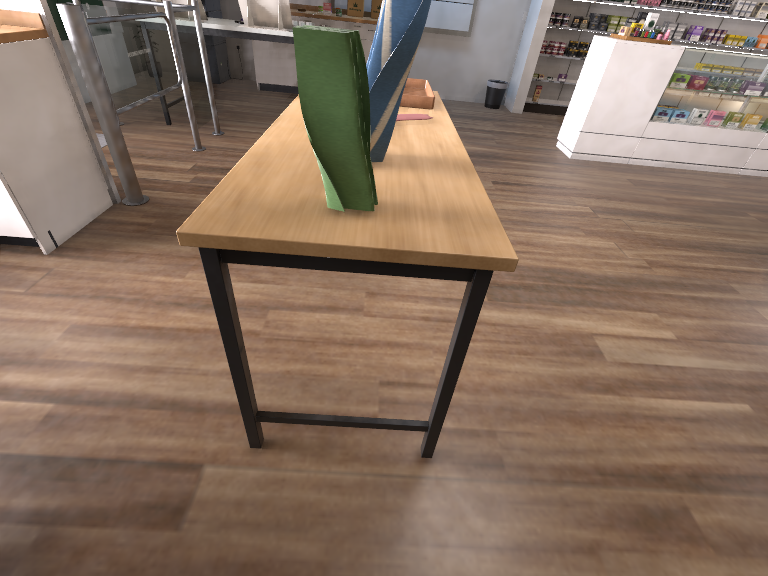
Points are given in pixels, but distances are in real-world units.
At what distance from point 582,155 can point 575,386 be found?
3178 millimetres

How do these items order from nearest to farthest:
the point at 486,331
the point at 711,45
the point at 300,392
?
the point at 300,392
the point at 486,331
the point at 711,45

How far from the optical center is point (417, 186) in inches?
36.92

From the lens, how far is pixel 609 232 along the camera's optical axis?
2.612 meters

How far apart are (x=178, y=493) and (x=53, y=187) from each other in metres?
1.728

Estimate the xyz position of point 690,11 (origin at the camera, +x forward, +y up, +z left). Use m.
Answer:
(4.625, 3.417, -3.788)

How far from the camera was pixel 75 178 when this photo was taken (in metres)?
2.010

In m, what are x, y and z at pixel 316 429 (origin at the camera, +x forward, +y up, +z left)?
(1.263, -0.477, 0.228)

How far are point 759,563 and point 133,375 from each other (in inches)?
80.89

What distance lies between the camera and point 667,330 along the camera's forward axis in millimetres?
1831

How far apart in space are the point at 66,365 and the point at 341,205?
131.6 centimetres

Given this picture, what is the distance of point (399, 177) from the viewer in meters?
0.974

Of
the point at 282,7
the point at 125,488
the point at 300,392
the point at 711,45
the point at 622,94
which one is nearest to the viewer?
the point at 125,488

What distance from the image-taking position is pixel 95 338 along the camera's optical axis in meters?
1.485

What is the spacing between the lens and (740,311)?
6.591 ft

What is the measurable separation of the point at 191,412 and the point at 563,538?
121.9 centimetres

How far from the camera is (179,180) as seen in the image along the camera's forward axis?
2.666 metres

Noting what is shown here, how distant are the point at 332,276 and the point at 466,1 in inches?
191.06

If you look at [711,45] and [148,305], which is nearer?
[148,305]

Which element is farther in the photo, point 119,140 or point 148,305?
point 119,140

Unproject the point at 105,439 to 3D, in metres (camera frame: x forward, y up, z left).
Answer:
(1.175, -0.475, 0.874)

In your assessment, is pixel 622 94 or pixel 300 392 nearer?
pixel 300 392

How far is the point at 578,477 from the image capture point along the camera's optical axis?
121.1 centimetres
